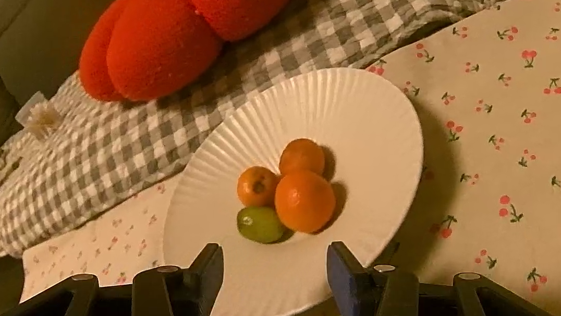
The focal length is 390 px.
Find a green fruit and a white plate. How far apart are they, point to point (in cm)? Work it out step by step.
Green fruit: at (260, 225), depth ≈ 27.5 cm
White plate: at (353, 112), depth ≈ 29.0 cm
Gap across the image ≈ 10.8 cm
Depth gap = 29.0 − 27.5 = 1.5 cm
Total distance = √(gap across the image² + depth gap²) = √(10.8² + 1.5²) = 10.9 cm
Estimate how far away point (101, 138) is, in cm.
46.5
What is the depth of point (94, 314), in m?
0.074
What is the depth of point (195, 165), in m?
0.348
